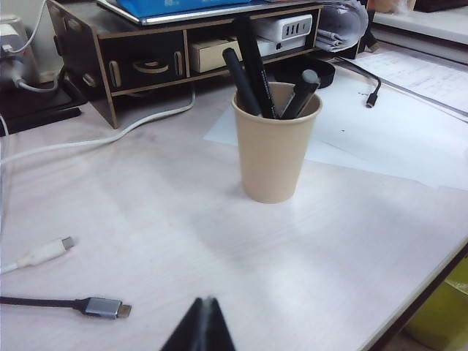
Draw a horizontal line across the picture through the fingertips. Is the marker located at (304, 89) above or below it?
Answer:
above
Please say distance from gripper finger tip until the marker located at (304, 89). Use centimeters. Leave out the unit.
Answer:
18.8
